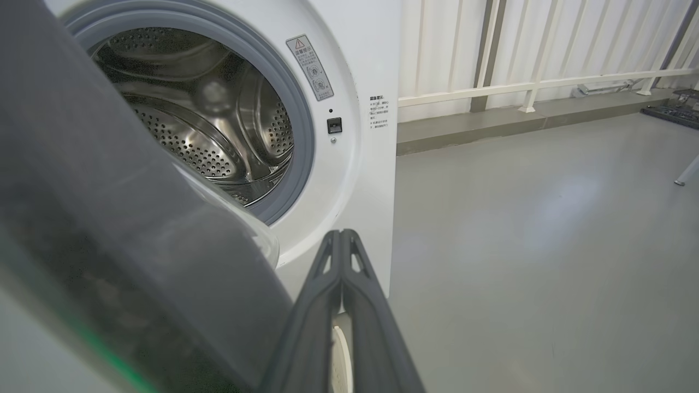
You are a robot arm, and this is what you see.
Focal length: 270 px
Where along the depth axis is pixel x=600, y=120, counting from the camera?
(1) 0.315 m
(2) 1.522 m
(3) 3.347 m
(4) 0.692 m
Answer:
(2)
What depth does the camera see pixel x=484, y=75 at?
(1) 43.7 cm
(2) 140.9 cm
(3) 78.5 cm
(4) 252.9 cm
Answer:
(2)
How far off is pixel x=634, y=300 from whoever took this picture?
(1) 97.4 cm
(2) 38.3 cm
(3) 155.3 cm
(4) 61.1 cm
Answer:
(4)
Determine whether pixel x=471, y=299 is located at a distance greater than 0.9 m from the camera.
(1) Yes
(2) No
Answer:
(2)
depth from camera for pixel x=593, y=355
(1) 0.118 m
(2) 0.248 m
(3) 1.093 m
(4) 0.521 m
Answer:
(4)
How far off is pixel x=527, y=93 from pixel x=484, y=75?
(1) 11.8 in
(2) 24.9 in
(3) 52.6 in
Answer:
(1)
